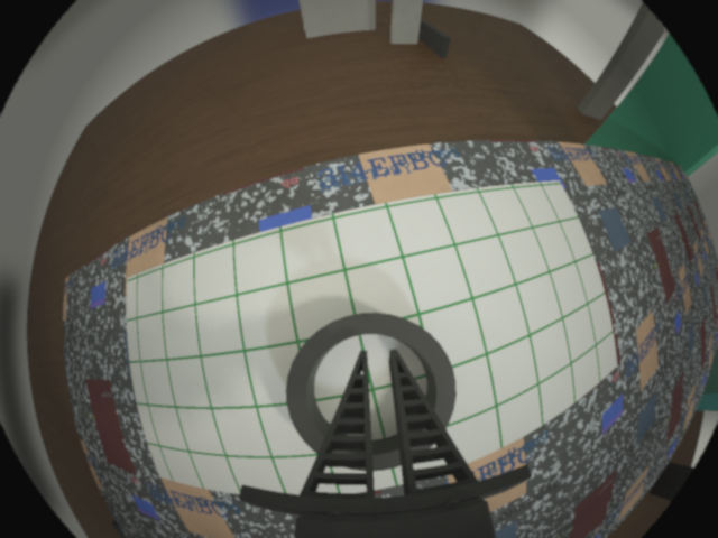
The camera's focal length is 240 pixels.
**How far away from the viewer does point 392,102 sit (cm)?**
approximately 119.3 cm

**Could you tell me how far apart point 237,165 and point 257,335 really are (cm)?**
approximately 124.7 cm

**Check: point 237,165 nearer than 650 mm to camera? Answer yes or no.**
no

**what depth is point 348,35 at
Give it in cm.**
approximately 156.3 cm

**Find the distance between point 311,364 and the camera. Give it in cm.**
approximately 13.0 cm

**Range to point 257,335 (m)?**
approximately 0.159 m

